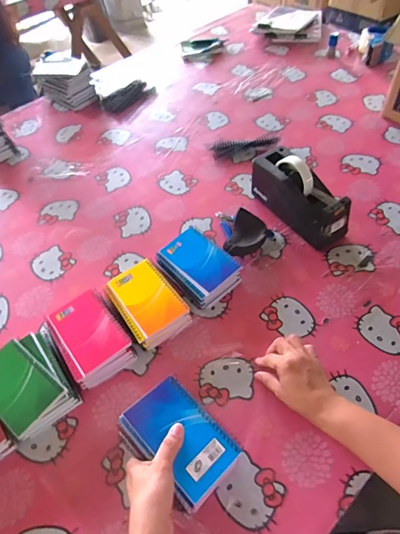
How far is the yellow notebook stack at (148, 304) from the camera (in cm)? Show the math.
Edge pixels: (127, 270), (172, 337)
True size ≈ 13.6 cm
Size in the image = sqrt((172 - 127)^2 + (337 - 270)^2) = 81 px
Focal length ≈ 370 px
Distance from the camera = focal length * true size / size in the image = 370 * 13.6 / 81 = 62.1 cm
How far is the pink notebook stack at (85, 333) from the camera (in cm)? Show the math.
Edge pixels: (66, 303), (112, 377)
True size ≈ 13.8 cm
Size in the image = sqrt((112 - 66)^2 + (377 - 303)^2) = 87 px
Distance from the camera = focal length * true size / size in the image = 370 * 13.8 / 87 = 58.7 cm
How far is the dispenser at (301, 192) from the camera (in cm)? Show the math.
Edge pixels: (253, 159), (345, 235)
True size ≈ 22.5 cm
Size in the image = sqrt((345 - 253)^2 + (235 - 159)^2) = 119 px
Distance from the camera = focal length * true size / size in the image = 370 * 22.5 / 119 = 70.0 cm
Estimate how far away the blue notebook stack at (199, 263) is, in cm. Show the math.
Edge pixels: (174, 238), (227, 293)
True size ≈ 13.7 cm
Size in the image = sqrt((227 - 174)^2 + (293 - 238)^2) = 76 px
Distance from the camera = focal length * true size / size in the image = 370 * 13.7 / 76 = 66.7 cm
